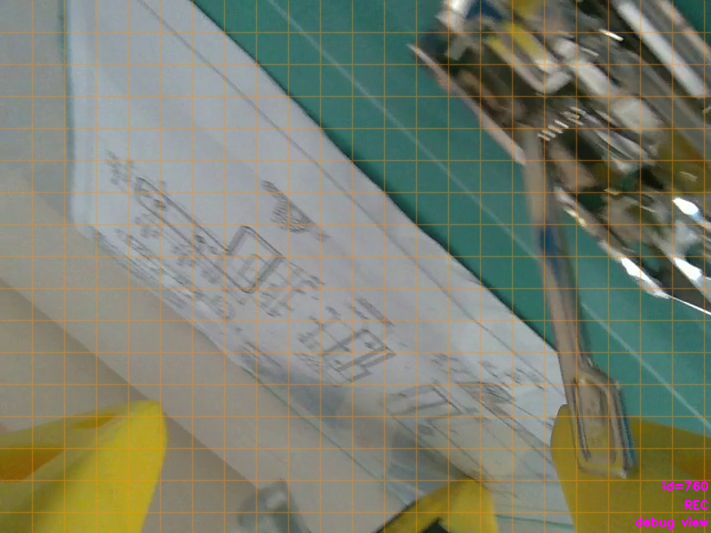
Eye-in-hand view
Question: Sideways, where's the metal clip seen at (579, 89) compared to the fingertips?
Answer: right: 4.2 centimeters

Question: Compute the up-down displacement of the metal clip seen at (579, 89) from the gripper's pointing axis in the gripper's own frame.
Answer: up: 6.5 centimeters

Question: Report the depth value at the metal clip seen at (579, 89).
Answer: 8.3 centimeters

